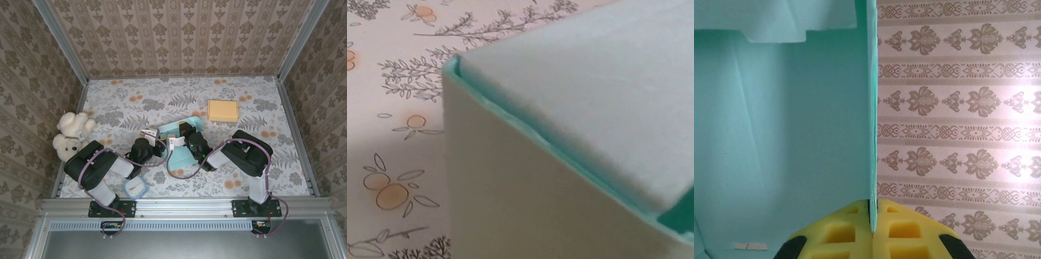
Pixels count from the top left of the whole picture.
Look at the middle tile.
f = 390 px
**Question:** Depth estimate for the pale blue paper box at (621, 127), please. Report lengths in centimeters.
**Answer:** 5.3 cm

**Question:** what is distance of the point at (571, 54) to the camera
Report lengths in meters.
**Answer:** 0.065 m

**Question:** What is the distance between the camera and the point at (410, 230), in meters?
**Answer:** 0.147 m

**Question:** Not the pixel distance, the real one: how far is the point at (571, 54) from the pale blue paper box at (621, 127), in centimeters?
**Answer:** 1.7 cm

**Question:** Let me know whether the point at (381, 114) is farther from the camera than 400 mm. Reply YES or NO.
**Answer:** NO

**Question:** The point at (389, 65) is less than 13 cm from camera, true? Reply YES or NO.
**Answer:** NO

